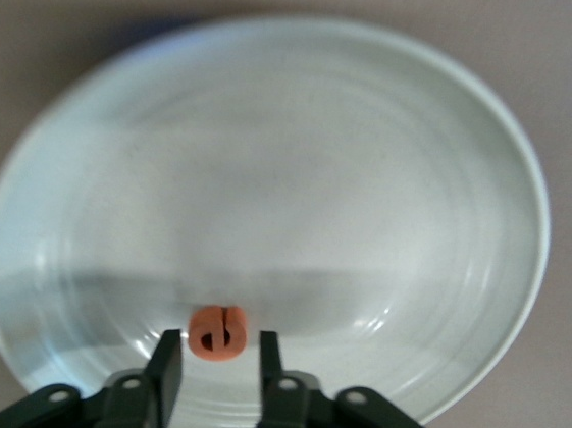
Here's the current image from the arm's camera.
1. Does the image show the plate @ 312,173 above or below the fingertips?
above
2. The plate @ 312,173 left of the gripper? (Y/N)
N
